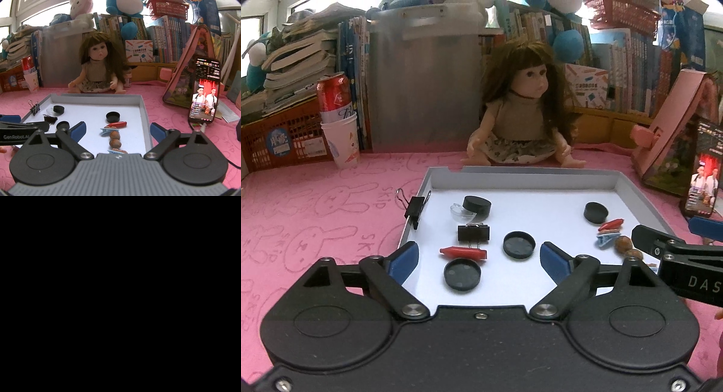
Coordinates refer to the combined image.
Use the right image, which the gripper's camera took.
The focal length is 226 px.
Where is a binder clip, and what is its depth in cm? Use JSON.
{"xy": [415, 208], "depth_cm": 22.9}
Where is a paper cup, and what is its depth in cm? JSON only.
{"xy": [336, 120], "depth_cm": 33.3}
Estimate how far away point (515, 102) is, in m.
0.365
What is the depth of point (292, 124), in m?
0.368
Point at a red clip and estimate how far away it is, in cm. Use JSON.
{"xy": [463, 252], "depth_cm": 21.0}
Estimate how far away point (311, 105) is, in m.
0.348
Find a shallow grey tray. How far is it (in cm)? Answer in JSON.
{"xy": [524, 178], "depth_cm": 31.9}
